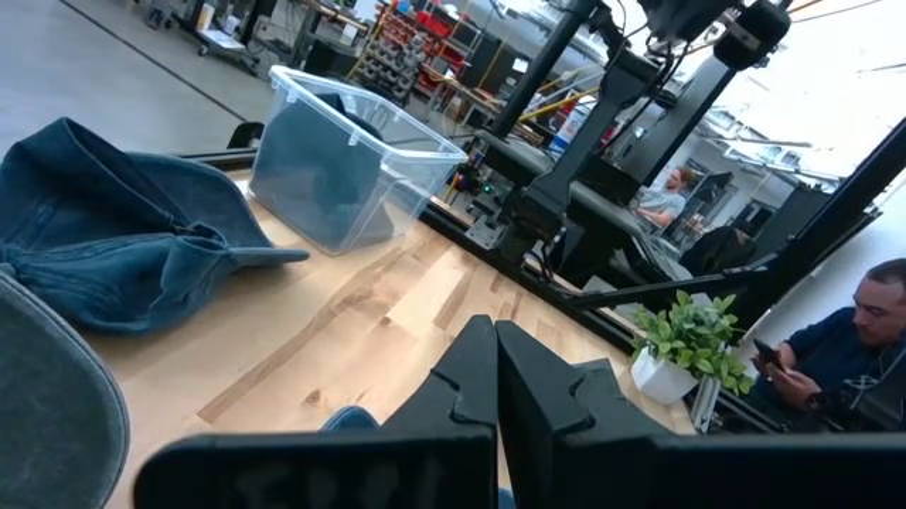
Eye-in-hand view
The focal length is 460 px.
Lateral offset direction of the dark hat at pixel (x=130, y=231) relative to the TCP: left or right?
left
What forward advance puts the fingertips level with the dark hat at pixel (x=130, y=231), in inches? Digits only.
10.2
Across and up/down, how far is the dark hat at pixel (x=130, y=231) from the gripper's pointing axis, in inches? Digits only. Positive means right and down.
-11.0, 2.0
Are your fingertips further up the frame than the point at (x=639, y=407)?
yes
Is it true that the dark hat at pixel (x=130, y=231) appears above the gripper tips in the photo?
yes
